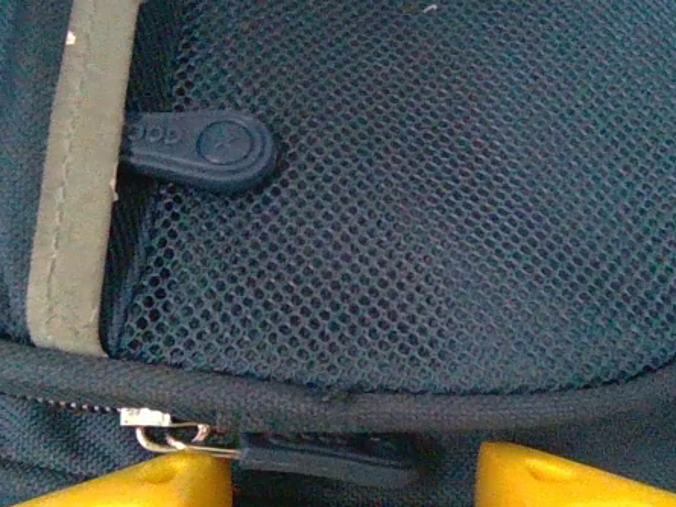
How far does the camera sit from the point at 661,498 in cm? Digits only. 7.1
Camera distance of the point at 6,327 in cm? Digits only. 7.7
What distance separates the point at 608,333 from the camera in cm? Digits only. 8.7
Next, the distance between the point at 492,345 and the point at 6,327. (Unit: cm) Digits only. 6.5
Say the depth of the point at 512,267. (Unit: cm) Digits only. 9.0
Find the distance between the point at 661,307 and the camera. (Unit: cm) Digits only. 9.0
